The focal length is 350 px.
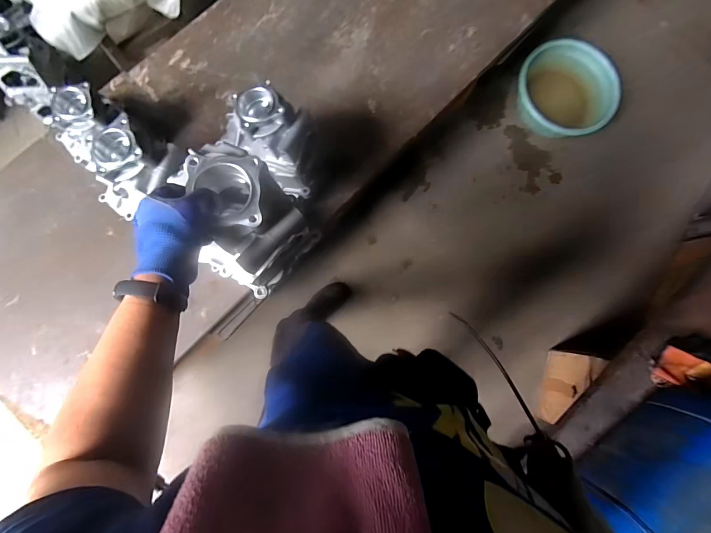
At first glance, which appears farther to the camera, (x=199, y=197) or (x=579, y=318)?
(x=579, y=318)

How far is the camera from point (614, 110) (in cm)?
130.7

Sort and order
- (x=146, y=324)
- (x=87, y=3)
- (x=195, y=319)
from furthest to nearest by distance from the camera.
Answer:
(x=87, y=3)
(x=195, y=319)
(x=146, y=324)

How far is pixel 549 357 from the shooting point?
4.305ft

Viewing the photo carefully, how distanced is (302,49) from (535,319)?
1.280 m

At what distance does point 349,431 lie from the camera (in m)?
0.164

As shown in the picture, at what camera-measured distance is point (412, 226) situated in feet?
4.623

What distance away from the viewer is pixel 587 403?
94.3cm

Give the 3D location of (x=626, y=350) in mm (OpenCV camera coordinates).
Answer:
(741, 229, 958)

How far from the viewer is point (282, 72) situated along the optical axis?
3.399 ft

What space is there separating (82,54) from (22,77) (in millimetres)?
235

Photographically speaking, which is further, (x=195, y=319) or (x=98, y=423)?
(x=195, y=319)

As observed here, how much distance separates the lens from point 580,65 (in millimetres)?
1306

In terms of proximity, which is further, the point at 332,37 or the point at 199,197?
the point at 332,37

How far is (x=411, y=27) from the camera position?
1.080 meters

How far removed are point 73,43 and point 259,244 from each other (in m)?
1.208

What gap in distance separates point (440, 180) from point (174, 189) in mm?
1162

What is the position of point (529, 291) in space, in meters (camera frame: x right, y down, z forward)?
(0.712, 0.102, 1.429)

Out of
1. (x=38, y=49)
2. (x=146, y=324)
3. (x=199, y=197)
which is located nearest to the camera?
(x=146, y=324)

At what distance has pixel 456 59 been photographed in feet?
3.446

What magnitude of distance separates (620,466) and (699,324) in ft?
1.941

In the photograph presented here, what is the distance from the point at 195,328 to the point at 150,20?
1.266m

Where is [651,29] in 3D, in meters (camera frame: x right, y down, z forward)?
(1.235, -0.986, 1.451)
